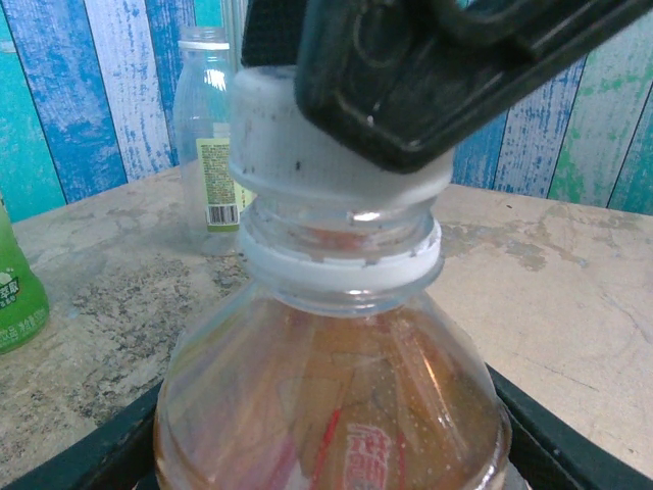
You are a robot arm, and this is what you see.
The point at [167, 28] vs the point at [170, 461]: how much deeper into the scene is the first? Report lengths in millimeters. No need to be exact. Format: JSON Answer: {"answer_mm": 545}
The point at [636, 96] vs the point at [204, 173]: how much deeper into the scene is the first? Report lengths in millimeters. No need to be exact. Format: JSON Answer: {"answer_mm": 167}
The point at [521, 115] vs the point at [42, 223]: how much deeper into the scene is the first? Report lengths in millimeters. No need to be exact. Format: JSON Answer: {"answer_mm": 129}
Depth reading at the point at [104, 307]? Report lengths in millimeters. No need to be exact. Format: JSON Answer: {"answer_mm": 316}
